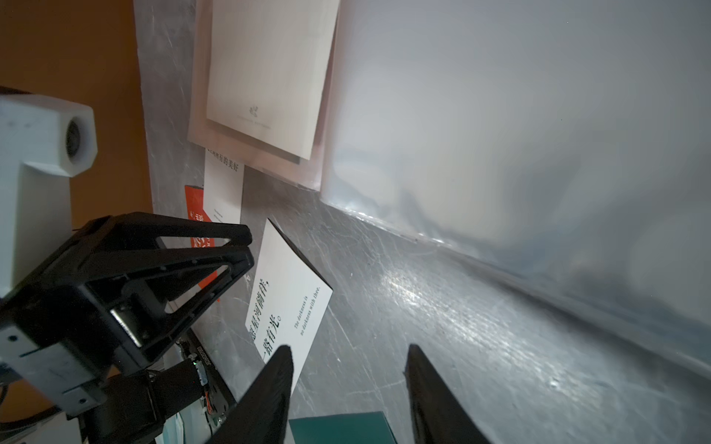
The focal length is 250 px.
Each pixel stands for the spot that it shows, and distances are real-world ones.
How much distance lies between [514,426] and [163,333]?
0.627ft

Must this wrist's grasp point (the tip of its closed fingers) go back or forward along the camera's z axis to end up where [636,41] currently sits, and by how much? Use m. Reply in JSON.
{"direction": "back", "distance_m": 0.022}

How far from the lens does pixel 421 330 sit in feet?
0.465

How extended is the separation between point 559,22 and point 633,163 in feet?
0.161

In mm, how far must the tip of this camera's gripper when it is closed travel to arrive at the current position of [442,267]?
64

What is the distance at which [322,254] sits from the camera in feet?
0.621

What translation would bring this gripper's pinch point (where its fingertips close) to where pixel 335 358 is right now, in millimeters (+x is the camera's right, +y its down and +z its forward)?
(-10, 53, 101)

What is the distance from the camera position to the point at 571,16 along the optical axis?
0.076 meters

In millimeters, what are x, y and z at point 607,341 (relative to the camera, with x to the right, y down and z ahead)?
(96, 43, 91)

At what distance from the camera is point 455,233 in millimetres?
122

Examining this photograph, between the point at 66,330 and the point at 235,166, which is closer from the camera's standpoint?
the point at 66,330

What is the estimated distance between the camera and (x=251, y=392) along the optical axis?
0.233 feet

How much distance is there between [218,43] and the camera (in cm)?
21.7

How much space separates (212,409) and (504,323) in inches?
18.21

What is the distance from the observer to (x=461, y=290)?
4.88 inches

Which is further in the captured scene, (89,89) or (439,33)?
(89,89)

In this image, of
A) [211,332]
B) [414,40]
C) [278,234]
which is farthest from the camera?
[211,332]

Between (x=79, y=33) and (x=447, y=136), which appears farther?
(x=79, y=33)

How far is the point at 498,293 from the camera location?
0.113 meters

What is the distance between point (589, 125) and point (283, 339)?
0.836 ft

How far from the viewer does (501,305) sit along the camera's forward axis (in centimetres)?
11.3

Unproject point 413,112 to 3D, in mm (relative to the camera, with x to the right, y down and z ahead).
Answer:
(32, -48, 124)

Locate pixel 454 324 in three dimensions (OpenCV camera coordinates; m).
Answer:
(0.055, 0.052, 0.128)

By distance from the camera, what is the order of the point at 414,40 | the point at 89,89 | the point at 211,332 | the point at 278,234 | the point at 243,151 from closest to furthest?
1. the point at 414,40
2. the point at 278,234
3. the point at 243,151
4. the point at 211,332
5. the point at 89,89

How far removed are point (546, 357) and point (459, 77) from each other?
0.117 meters

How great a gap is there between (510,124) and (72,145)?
0.682 ft

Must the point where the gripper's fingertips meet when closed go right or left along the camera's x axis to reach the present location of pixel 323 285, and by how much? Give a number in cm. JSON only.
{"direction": "left", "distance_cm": 2.0}
